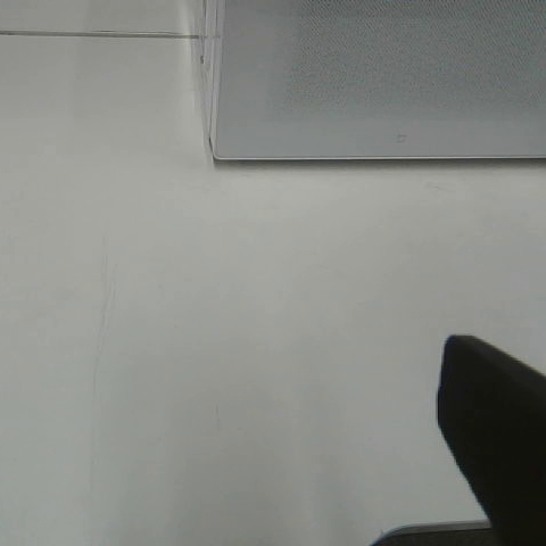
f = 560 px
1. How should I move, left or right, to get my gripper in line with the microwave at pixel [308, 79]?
Right
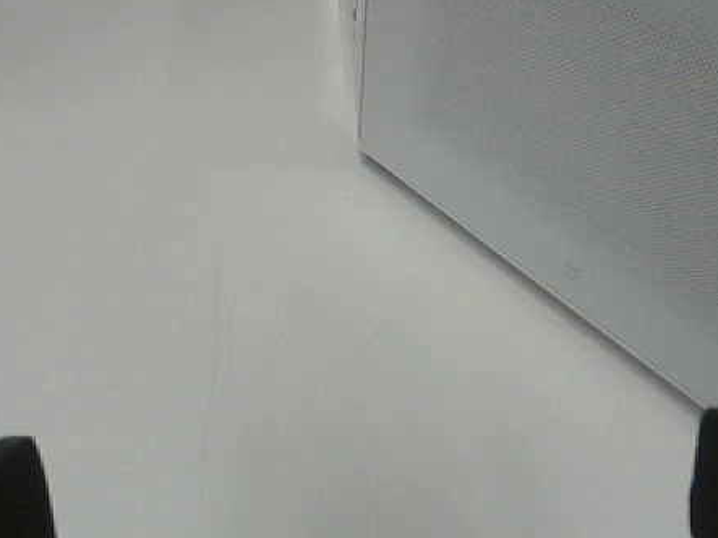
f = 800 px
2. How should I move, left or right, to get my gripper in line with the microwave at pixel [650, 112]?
Right
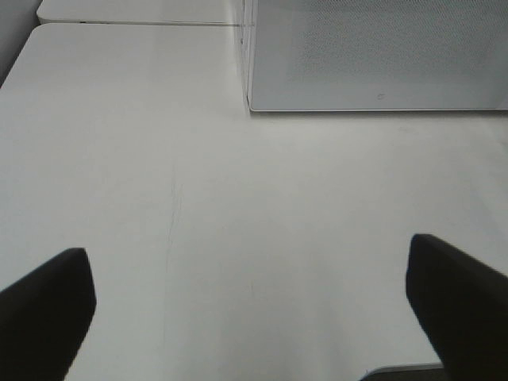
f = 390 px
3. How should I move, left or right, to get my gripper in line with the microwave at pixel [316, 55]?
Right
